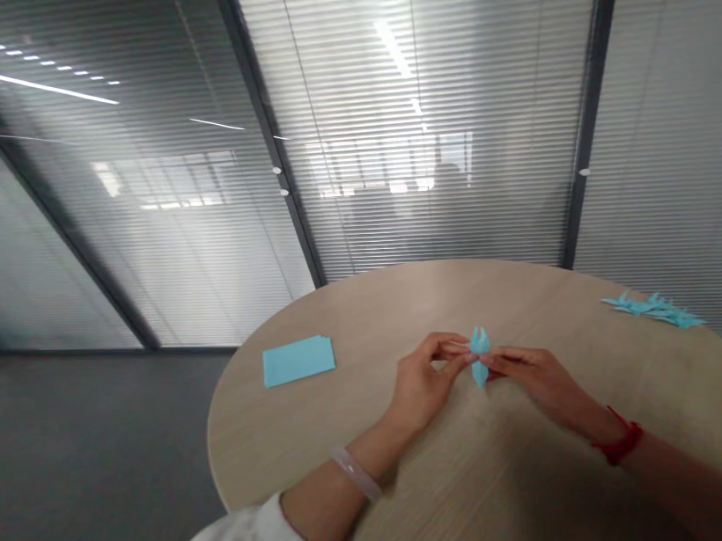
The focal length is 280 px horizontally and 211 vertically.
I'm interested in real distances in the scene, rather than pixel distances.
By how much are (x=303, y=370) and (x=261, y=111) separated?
1.14 metres

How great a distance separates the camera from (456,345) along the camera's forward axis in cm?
32.7

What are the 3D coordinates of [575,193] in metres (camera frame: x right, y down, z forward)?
(0.787, -0.375, 0.876)

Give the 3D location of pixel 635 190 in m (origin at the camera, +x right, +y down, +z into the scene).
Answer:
(0.997, -0.386, 0.821)

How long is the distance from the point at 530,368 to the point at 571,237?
3.310ft

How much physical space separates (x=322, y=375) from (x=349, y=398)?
0.07 meters

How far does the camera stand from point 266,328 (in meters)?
0.66

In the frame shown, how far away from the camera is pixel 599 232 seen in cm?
92.0

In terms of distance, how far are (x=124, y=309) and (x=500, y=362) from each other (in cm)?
208.2

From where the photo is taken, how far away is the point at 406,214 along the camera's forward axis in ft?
9.32

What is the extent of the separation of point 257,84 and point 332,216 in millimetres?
2112

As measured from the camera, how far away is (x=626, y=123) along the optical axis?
0.74m

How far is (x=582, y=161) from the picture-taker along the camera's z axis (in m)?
0.81

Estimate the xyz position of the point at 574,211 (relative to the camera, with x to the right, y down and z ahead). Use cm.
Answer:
(81.4, -29.8, 92.0)

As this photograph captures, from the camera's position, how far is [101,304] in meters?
1.81

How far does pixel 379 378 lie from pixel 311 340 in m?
0.18

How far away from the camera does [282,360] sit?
0.54 metres

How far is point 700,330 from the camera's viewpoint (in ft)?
1.26
